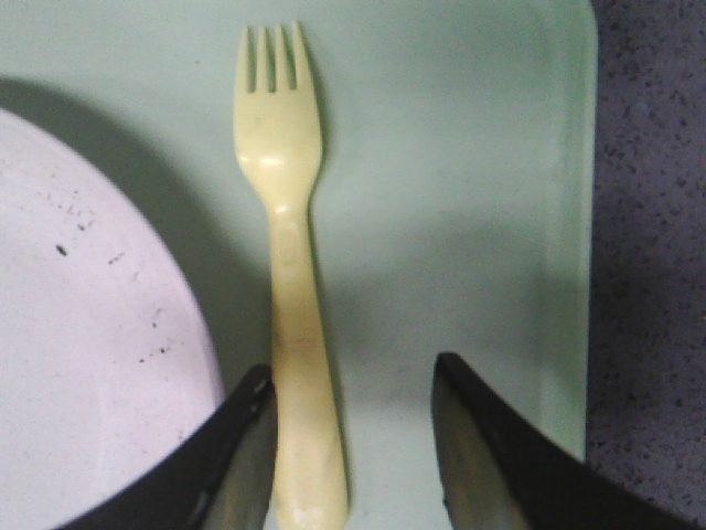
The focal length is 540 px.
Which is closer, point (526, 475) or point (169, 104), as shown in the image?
point (526, 475)

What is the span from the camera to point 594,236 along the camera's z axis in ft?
0.546

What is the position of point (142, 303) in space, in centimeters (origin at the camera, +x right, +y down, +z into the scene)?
(-6.0, 1.5, 15.9)

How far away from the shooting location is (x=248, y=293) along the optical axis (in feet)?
0.540

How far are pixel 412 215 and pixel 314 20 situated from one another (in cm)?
6.6

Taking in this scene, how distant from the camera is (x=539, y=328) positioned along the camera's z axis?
0.536 feet

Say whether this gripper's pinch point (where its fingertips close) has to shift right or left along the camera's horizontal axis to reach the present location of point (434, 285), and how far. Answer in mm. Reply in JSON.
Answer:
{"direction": "right", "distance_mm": 23}

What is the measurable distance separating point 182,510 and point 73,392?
116mm

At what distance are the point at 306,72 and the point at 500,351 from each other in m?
0.101

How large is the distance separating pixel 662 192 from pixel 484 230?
5.5cm

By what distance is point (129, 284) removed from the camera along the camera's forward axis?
0.526ft

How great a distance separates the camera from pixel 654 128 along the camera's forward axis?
167 mm

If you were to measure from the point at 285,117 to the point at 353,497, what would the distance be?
11.5 centimetres

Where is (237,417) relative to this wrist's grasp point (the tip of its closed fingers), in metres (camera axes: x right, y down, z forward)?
(-0.021, -0.005, -0.027)

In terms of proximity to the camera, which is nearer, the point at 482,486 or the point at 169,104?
the point at 482,486

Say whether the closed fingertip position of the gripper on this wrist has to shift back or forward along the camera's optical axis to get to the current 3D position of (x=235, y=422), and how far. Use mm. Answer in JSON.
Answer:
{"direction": "back", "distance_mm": 29}

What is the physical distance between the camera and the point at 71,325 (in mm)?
162

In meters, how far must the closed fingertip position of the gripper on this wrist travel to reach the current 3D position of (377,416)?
0.052

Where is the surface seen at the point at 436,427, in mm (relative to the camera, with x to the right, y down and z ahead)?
(18, 36, 112)

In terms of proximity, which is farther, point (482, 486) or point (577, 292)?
point (577, 292)

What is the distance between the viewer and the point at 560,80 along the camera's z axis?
0.162m

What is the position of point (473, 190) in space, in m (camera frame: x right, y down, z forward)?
(0.038, -0.019, 0.165)

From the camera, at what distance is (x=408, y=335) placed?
165 millimetres

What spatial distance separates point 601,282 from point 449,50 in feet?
0.276

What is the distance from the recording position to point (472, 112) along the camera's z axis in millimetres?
165
